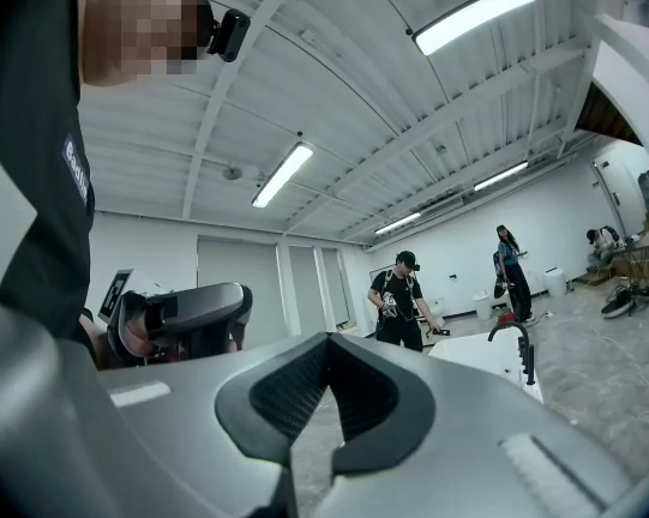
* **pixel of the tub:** <482, 354>
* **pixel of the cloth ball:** not in this picture
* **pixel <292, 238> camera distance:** 436 centimetres
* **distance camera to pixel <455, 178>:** 292 centimetres
